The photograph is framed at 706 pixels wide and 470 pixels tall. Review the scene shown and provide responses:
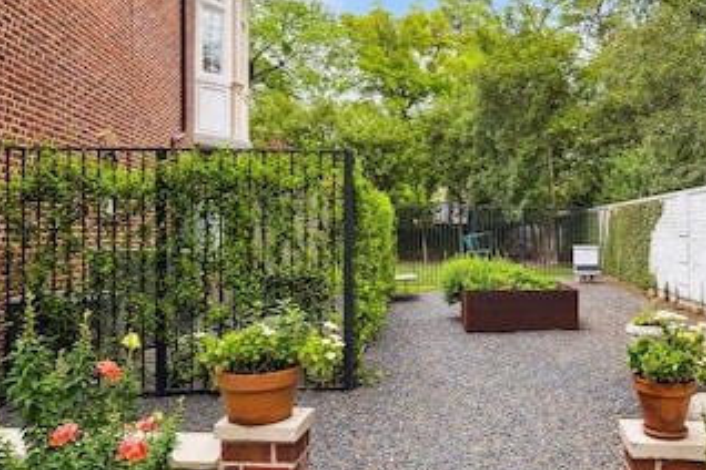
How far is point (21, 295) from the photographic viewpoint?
612 centimetres

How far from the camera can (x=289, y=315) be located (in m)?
2.95

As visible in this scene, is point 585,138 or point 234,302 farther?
point 585,138

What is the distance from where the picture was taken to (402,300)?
1319 cm

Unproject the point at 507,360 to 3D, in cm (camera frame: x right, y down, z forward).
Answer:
(184, 146, 714)

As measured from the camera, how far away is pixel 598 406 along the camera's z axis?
5.14 metres

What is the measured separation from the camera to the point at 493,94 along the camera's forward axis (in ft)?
66.0

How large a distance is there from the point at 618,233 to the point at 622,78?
4014 millimetres

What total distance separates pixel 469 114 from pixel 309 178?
1743cm

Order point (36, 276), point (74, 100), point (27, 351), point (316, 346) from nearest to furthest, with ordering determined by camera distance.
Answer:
point (27, 351) < point (316, 346) < point (36, 276) < point (74, 100)

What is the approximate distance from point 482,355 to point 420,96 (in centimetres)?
2288

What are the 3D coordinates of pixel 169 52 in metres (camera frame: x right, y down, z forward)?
(-2.85, -2.97, 10.65)

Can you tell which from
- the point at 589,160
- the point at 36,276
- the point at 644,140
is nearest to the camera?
the point at 36,276

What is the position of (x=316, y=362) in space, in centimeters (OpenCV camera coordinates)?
(-15, 61, 307)

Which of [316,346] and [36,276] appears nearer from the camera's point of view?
[316,346]

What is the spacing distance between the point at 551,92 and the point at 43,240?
17.3m

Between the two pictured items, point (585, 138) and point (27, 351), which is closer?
point (27, 351)

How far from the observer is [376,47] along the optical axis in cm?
2821

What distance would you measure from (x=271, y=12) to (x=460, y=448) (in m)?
24.3

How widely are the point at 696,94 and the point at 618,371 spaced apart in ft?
20.1

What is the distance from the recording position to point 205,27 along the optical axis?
39.6ft

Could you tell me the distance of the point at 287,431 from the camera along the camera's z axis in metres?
2.34

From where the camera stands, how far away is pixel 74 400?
7.38 feet
